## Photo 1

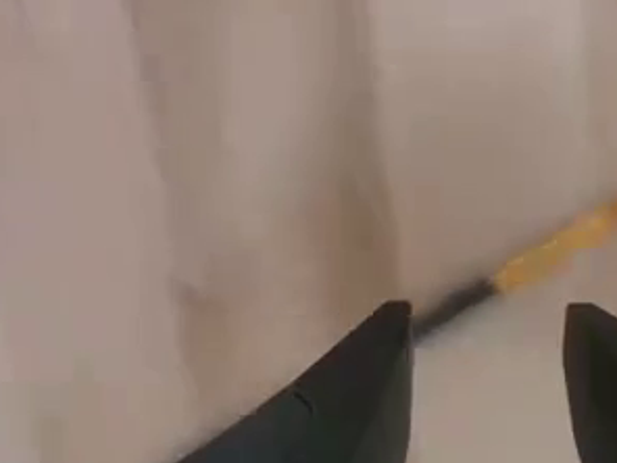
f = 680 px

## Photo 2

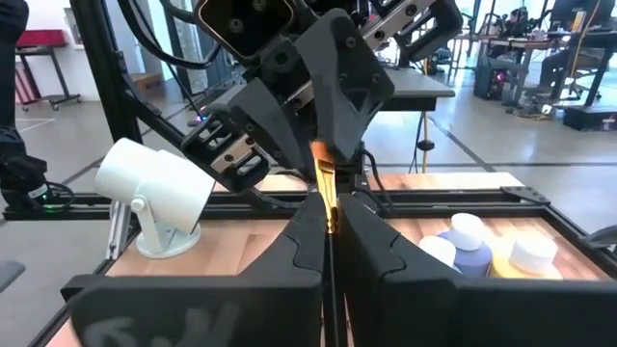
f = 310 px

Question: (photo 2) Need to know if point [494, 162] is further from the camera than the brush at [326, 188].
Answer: yes

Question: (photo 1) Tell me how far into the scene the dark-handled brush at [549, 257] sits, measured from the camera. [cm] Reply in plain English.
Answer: The depth is 13.3 centimetres.

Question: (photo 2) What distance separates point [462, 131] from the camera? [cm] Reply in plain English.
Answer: Roughly 352.0 centimetres.

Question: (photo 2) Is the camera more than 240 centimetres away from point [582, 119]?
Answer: yes

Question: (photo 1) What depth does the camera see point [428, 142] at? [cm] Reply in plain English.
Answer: It's about 13.7 centimetres away.

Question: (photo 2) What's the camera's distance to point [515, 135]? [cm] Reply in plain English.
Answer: 335.9 centimetres.

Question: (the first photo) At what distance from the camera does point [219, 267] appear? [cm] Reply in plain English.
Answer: I'd estimate 15.5 centimetres.

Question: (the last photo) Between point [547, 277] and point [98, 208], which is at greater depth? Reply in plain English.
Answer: That's point [98, 208].

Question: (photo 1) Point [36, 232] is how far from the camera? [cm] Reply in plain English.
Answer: The camera is 16.7 centimetres from point [36, 232].

